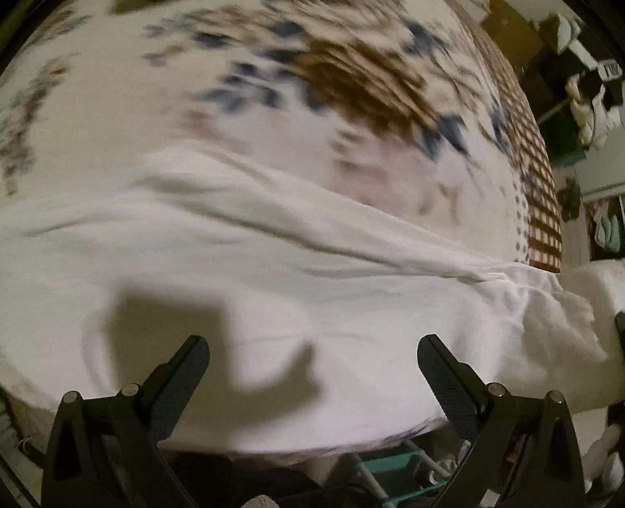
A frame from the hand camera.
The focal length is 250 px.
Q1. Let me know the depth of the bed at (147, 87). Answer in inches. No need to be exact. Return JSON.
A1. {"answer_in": 5}

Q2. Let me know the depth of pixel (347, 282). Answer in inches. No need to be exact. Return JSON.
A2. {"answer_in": 6}

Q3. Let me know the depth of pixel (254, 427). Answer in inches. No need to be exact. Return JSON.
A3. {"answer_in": 5}

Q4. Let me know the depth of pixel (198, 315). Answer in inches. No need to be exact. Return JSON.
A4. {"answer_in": 5}

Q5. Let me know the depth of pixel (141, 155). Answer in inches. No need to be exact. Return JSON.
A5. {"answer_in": 5}

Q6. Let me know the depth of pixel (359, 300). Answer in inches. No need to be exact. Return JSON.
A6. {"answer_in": 6}

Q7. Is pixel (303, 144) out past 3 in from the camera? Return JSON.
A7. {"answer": true}

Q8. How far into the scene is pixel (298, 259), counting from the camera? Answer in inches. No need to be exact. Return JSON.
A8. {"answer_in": 6}

